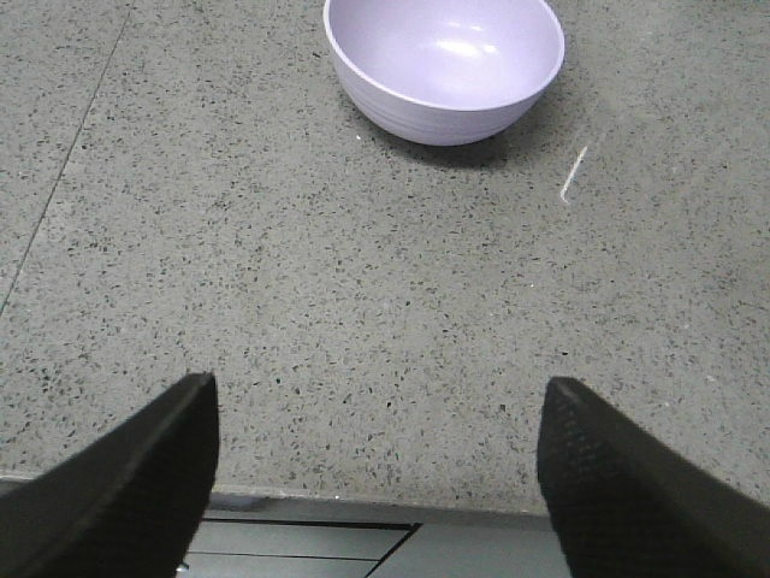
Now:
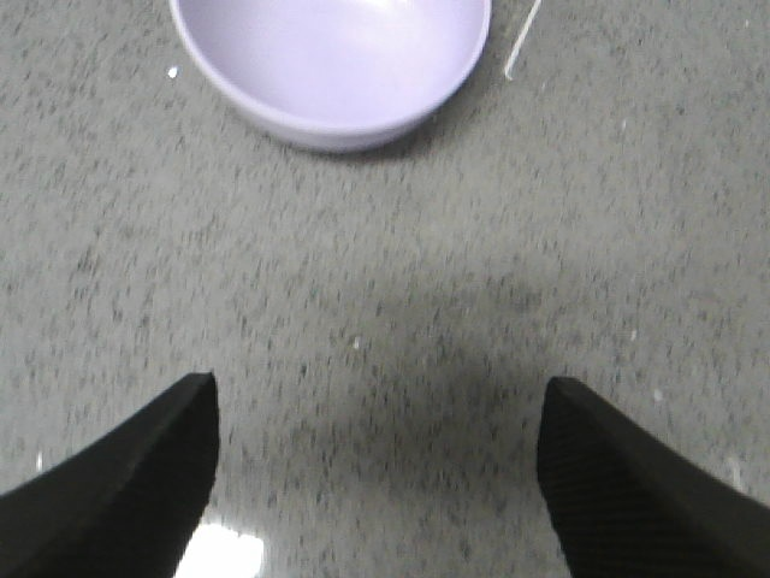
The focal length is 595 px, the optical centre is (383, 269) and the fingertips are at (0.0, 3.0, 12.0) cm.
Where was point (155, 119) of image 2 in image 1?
[289, 118]
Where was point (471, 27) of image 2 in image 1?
[547, 62]
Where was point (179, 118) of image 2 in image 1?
[307, 120]
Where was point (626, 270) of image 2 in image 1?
[678, 275]
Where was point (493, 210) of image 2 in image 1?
[558, 214]
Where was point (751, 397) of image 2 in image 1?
out of view
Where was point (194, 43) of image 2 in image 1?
[330, 32]
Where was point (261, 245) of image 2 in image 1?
[359, 212]
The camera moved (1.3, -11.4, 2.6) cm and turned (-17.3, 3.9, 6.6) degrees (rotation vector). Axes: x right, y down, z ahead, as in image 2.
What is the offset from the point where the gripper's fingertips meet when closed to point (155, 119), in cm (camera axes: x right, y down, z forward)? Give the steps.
Same point in image 1: (289, 118)
Lens distortion: small
Corrected for the turn = (289, 118) rotated by (17.3, -3.9, -6.6) degrees = (200, -83)
Disparity in y = -83 − 119 = -202 px
Pixels from centre = -83 − 269 = -352 px
Depth = (focal length × move down − pixels from centre × move ahead) / disparity = (595 × (-11.4) − (-352) × 2.6) / (-202) = (-6783 − (-915.2)) / (-202) = -5867.8 / (-202) = 29.0 cm
Right of the camera ≈ -11.0 cm
Down from the camera ≈ -7.2 cm
Offset = (right, down, depth) − fingertips = (-11.0, -7.2, 29.0) − (0.0, 3.0, 12.0) = (-11.0, -10.2, 17.0) cm
Between the fingers? no
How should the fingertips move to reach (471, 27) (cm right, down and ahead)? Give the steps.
Same point in image 1: (547, 62)
Lens distortion: small
Corrected for the turn = (547, 62) rotated by (17.3, -3.9, -6.6) degrees = (489, -184)
Disparity in y = -184 − 27 = -211 px
Pixels from centre = -184 − 269 = -453 px
Depth = (focal length × move down − pixels from centre × move ahead) / disparity = (595 × (-11.4) − (-453) × 2.6) / (-211) = (-6783 − (-1177.8)) / (-211) = -5605.2 / (-211) = 26.6 cm
Right of the camera = (x − centre x) × depth / focal length = (471 − 383) × 26.6 / 595 = 3.9 cm
Down from the camera = (y − centre y) × depth / focal length = (27 − 269) × 26.6 / 595 = -10.8 cm
Offset = (right, down, depth) − fingertips = (3.9, -10.8, 26.6) − (0.0, 3.0, 12.0) = (3.9, -13.8, 14.6) cm
Between the fingers? no
